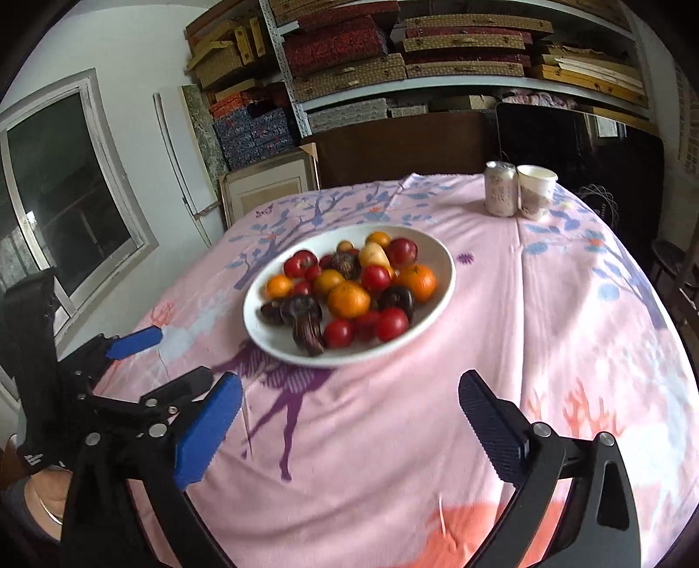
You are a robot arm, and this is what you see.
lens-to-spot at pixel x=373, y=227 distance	0.40 metres
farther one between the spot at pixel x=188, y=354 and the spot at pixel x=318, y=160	the spot at pixel x=318, y=160
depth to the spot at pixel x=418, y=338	0.26 metres
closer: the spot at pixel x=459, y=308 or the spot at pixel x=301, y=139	the spot at pixel x=459, y=308
